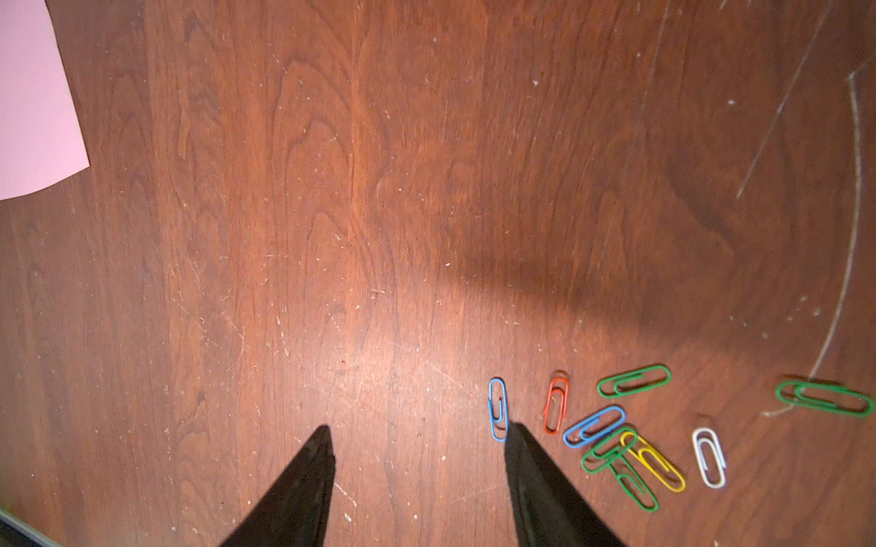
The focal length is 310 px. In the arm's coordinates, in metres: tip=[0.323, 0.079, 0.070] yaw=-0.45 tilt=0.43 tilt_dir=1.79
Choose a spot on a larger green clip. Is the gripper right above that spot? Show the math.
Larger green clip: pixel (622, 379)
Going straight down, the gripper lands at: (458, 360)
Gap right in the picture ≈ 0.072 m
Gap up in the picture ≈ 0.001 m
Picture right, in the arm's axes = (cos(yaw), sin(yaw)) = (cos(-0.45), sin(-0.45)) = (0.900, -0.435)
Picture up, in the arm's axes = (-sin(yaw), cos(yaw)) = (0.435, 0.900)
Move = gap right × picture right + gap up × picture up = 0.072 × (0.900, -0.435) + 0.001 × (0.435, 0.900) = (0.065, -0.030) m
Target = tip + move = (0.323, 0.079) + (0.065, -0.030) = (0.388, 0.049) m
Length of the move = √(0.065² + (-0.030)²) = 0.072 m
Lined up (within 0.02 m)? 0.072 ≥ 0.02, so no
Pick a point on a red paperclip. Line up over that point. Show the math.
Red paperclip: pixel (555, 390)
Going straight down, the gripper lands at: (458, 360)
Gap right in the picture ≈ 0.045 m
Gap up in the picture ≈ -0.008 m
Picture right, in the arm's axes = (cos(yaw), sin(yaw)) = (cos(-0.45), sin(-0.45)) = (0.900, -0.435)
Picture up, in the arm's axes = (-sin(yaw), cos(yaw)) = (0.435, 0.900)
Move = gap right × picture right + gap up × picture up = 0.045 × (0.900, -0.435) + (-0.008) × (0.435, 0.900) = (0.037, -0.027) m
Target = tip + move = (0.323, 0.079) + (0.037, -0.027) = (0.360, 0.052) m
Length of the move = √(0.037² + (-0.027)²) = 0.046 m
Already lined up (within 0.02 m)? 0.046 ≥ 0.02, so no
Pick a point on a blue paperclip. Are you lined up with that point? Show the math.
Blue paperclip: pixel (591, 420)
Going straight down, the gripper lands at: (458, 360)
Gap right in the picture ≈ 0.061 m
Gap up in the picture ≈ -0.019 m
Picture right, in the arm's axes = (cos(yaw), sin(yaw)) = (cos(-0.45), sin(-0.45)) = (0.900, -0.435)
Picture up, in the arm's axes = (-sin(yaw), cos(yaw)) = (0.435, 0.900)
Move = gap right × picture right + gap up × picture up = 0.061 × (0.900, -0.435) + (-0.019) × (0.435, 0.900) = (0.047, -0.044) m
Target = tip + move = (0.323, 0.079) + (0.047, -0.044) = (0.370, 0.035) m
Length of the move = √(0.047² + (-0.044)²) = 0.064 m
Lined up (within 0.02 m)? 0.064 ≥ 0.02, so no
